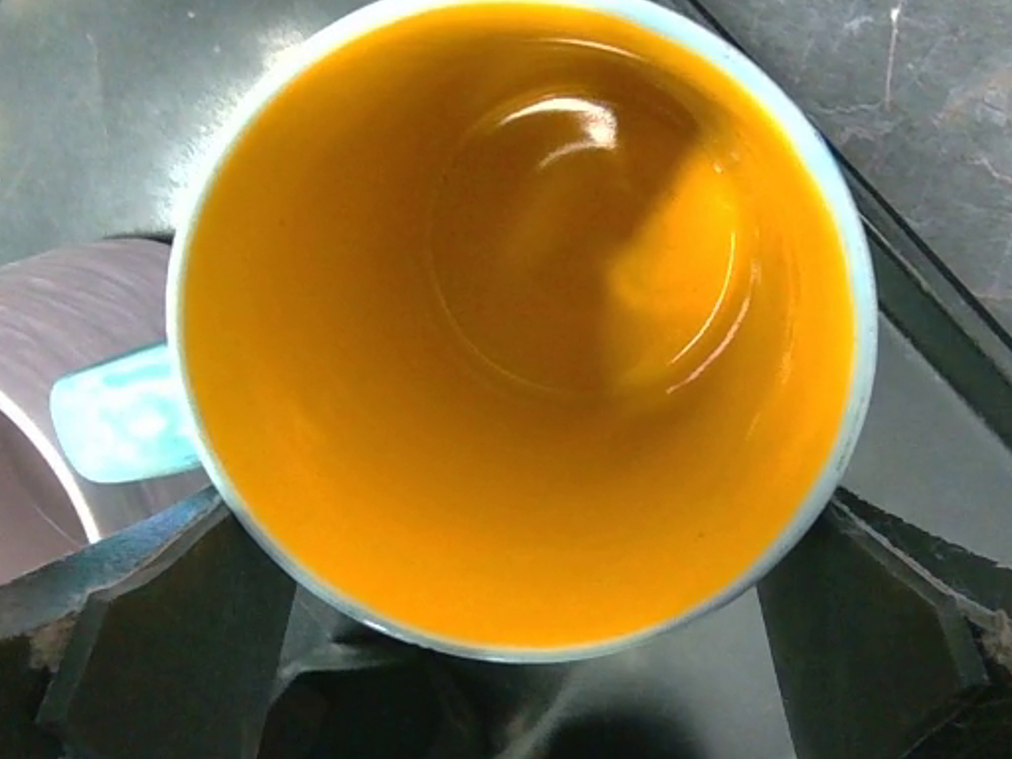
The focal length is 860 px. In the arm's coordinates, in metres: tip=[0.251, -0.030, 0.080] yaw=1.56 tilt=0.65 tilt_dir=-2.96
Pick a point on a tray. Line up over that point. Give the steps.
Tray: at (16, 58)
Going straight down, the gripper lands at: (524, 462)
Gap right in the image: about -0.146 m
Gap up in the image: about 0.076 m
Image right, in the arm's axes = (cos(yaw), sin(yaw)) = (cos(1.56), sin(1.56)) = (0.011, 1.000)
Image up, in the arm's axes = (-sin(yaw), cos(yaw)) = (-1.000, 0.011)
Move = gap right * image right + gap up * image up = -0.146 * (0.011, 1.000) + 0.076 * (-1.000, 0.011) = (-0.078, -0.145) m
Goal = tip + move = (0.251, -0.030) + (-0.078, -0.145) = (0.173, -0.175) m
Distance to move = sqrt((-0.078)^2 + (-0.145)^2) = 0.165 m
Already lined up (within 0.02 m)? 0.165 >= 0.02, so no
